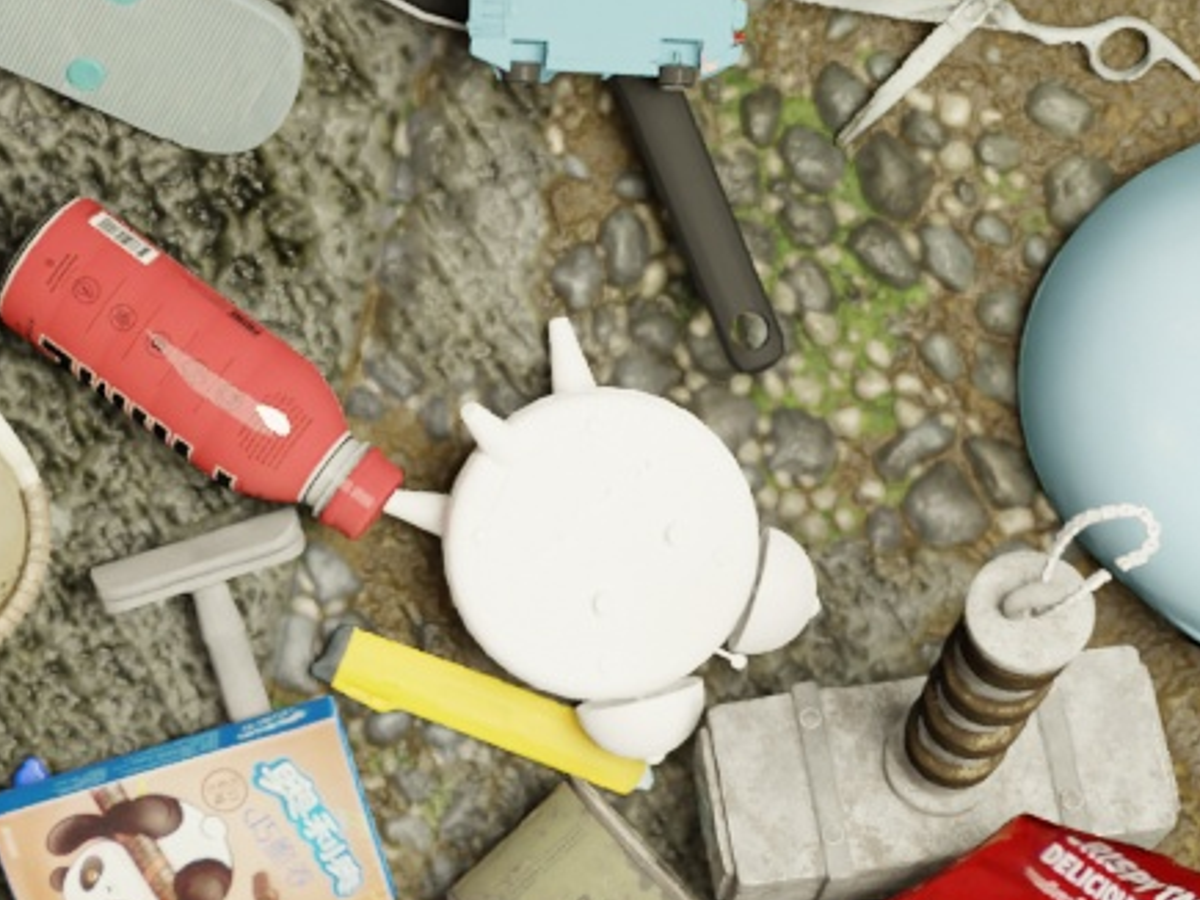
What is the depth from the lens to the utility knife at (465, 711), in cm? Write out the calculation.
Opposite edges: (321, 654), (648, 769)
Actual span across the view: about 14.6 cm
Span in the image = sqrt((648 - 321)^2 + (769 - 654)^2) = 347 px
Focal length: about 2530 px
Distance from the camera = focal length * actual span / span in the image = 2530 * 14.6 / 347 = 106.4 cm
